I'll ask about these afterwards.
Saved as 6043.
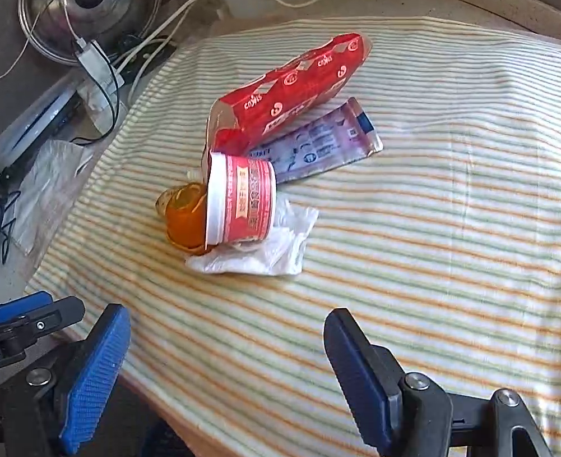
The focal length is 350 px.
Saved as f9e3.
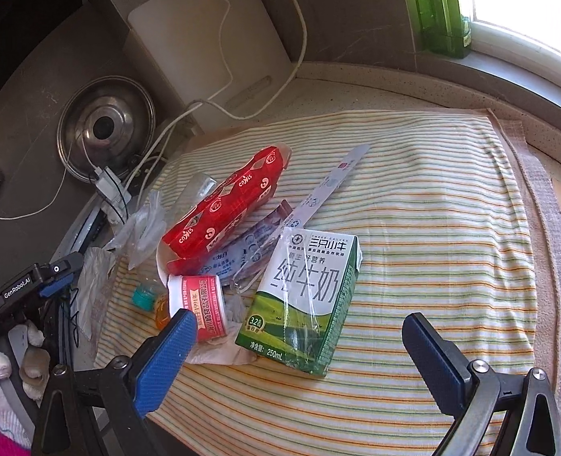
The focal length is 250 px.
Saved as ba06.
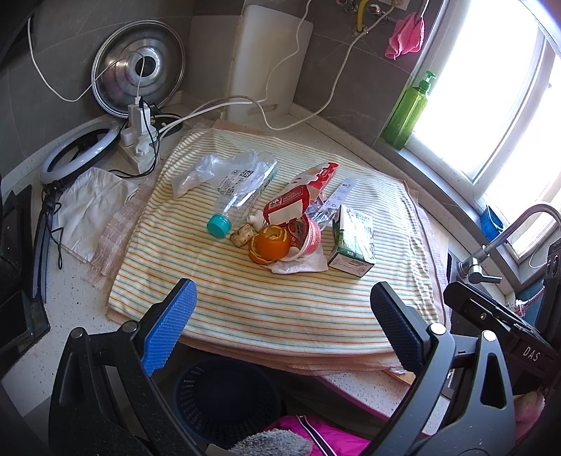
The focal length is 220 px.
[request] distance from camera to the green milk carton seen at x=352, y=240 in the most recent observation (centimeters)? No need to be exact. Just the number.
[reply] 31
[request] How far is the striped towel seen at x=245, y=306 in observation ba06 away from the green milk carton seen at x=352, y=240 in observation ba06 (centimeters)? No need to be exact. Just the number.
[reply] 18
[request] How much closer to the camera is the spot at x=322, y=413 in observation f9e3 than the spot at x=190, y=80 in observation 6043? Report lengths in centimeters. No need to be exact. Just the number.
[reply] 28
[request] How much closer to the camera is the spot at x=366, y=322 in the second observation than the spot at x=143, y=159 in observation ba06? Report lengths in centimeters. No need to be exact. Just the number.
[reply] 18
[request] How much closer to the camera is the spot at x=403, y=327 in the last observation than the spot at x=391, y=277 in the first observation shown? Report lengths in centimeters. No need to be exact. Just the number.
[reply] 14
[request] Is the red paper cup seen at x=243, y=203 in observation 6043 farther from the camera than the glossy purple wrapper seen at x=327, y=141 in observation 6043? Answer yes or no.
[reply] no
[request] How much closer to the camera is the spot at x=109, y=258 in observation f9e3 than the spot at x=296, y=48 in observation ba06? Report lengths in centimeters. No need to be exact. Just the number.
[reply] 9
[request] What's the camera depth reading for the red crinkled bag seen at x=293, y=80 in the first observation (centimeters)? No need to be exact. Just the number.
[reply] 23
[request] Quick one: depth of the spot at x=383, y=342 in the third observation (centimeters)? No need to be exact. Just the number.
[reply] 25
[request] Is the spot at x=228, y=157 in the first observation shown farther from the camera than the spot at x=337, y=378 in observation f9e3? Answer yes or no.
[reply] yes
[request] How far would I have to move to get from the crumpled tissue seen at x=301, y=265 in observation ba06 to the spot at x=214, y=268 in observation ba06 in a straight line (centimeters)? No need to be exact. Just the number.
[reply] 12
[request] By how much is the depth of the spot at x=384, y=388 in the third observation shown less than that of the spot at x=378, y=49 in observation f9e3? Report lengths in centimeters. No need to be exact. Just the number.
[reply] 11
